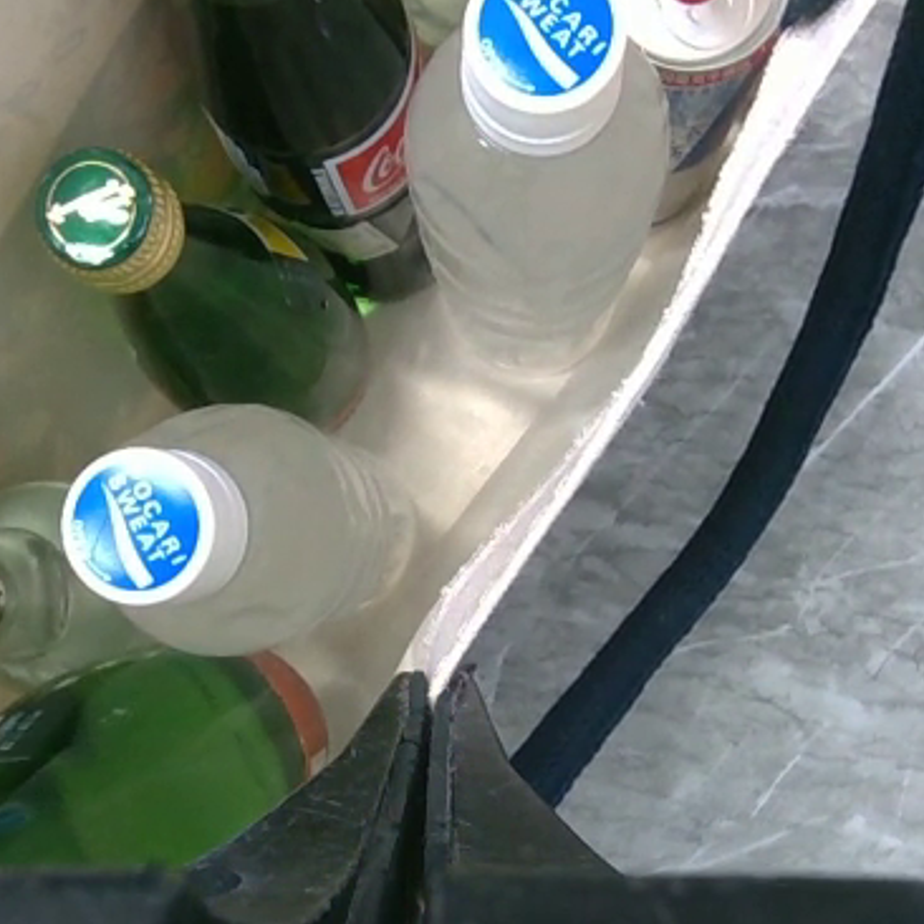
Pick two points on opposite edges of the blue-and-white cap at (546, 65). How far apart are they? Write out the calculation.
True size ≈ 2.9 cm
Opposite edges: (463, 65), (622, 65)
Apparent size = 622 - 463 = 159 px
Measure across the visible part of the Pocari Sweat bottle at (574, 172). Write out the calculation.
True size ≈ 5.8 cm
Opposite edges: (410, 172), (665, 172)
Apparent size = 665 - 410 = 255 px
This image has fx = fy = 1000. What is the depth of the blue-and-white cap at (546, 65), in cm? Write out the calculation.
Distance from the camera = focal length × true size / apparent size = 1000 × 2.9 / 159 = 18.2 cm
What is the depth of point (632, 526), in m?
0.385
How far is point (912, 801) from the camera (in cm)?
38.4
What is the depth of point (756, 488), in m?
0.377
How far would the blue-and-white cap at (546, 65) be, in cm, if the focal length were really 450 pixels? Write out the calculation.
Distance from the camera = focal length × true size / apparent size = 450 × 2.9 / 159 = 8.2 cm
